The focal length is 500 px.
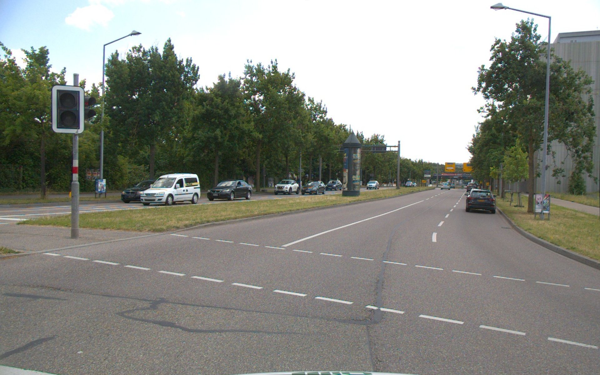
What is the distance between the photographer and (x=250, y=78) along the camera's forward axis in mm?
53575

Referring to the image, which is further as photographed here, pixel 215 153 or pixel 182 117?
pixel 215 153

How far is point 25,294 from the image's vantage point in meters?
6.08

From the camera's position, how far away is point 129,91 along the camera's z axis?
34.9m

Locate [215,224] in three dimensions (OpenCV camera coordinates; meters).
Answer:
(-2.70, 1.14, 15.22)

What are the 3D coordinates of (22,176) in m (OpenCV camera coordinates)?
(-18.47, -0.51, 32.99)

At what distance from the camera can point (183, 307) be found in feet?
19.4

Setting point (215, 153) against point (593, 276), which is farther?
point (215, 153)

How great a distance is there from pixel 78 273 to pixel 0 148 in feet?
100

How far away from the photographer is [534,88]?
29.7m

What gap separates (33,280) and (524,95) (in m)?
27.1

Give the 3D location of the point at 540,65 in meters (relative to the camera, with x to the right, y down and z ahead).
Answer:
(13.08, -6.31, 28.05)

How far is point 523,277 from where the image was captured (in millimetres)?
9018

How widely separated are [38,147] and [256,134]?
21.5 m

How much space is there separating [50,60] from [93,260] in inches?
908

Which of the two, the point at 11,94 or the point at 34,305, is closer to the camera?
the point at 34,305

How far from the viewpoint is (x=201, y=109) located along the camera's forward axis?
147ft

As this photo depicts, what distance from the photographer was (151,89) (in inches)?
1389

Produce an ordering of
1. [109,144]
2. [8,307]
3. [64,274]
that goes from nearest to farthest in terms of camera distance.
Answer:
1. [8,307]
2. [64,274]
3. [109,144]

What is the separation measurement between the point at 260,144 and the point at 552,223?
39292 millimetres

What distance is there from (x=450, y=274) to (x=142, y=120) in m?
30.3

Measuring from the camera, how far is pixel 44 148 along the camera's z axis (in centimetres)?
3476

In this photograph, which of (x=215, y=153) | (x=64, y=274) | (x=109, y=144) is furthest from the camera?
(x=215, y=153)
